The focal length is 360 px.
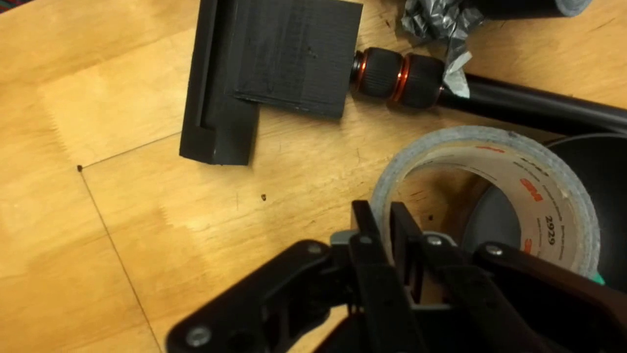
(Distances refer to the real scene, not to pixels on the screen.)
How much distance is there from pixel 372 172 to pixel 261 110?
0.108m

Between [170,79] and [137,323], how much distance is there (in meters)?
0.221

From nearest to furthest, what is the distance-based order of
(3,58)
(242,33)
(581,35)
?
(242,33) → (581,35) → (3,58)

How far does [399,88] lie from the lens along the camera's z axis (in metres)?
0.252

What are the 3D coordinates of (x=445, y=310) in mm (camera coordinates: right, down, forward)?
(35, 35, 96)

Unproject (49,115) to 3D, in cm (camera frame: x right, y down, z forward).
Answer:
(-23.1, -5.4, 31.2)

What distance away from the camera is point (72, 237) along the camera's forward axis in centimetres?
32.3

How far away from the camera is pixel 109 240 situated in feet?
1.055

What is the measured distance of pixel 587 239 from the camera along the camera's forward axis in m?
0.155

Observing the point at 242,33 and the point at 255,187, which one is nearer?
the point at 242,33

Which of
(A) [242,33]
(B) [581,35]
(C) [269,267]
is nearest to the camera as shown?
(C) [269,267]

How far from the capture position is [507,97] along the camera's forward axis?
0.252 meters

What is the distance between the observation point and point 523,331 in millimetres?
77

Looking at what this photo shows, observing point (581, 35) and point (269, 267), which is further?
point (581, 35)

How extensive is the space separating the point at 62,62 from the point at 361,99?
256 mm

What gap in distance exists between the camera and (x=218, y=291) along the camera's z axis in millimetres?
322

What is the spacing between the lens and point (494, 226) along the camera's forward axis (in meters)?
0.297

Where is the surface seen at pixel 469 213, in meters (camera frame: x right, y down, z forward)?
(0.113, 0.026, 0.264)

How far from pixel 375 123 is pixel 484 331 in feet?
0.779

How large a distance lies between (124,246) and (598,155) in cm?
38.7

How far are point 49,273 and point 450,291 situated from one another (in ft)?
1.199

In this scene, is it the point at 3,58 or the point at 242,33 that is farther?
the point at 3,58

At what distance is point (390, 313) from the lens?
0.277 feet
